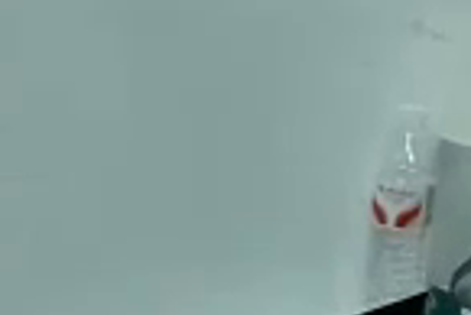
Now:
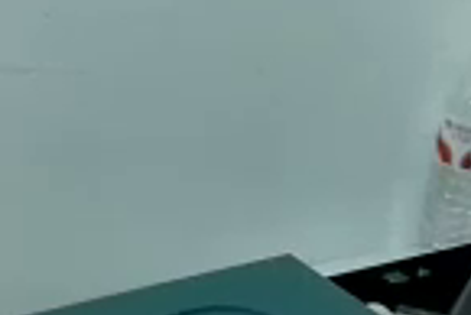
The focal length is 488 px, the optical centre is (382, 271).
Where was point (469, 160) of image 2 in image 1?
[403, 219]
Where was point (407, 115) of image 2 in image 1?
[342, 184]
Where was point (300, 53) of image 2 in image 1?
[235, 139]
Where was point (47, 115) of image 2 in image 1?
[8, 216]
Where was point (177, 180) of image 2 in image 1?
[130, 264]
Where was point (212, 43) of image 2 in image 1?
[153, 139]
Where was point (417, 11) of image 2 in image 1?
[341, 88]
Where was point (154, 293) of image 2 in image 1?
out of view
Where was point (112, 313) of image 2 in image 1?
out of view
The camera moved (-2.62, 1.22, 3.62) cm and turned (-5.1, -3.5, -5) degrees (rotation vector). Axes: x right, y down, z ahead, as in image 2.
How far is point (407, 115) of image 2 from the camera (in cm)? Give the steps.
Match in image 1: (342, 184)
Lens distortion: too large to triangulate
Depth ≈ 45.9 cm
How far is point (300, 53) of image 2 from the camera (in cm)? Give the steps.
Match in image 1: (235, 139)
Lens distortion: too large to triangulate
Depth ≈ 36.6 cm
